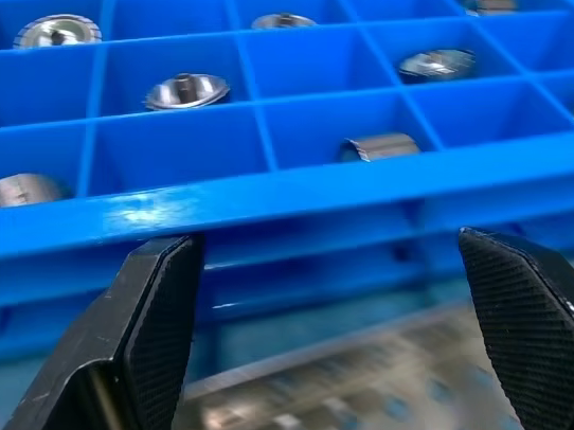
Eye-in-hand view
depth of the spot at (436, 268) ~143 mm.
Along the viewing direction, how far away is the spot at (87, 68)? ~151 mm.
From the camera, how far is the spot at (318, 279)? ~139 mm.
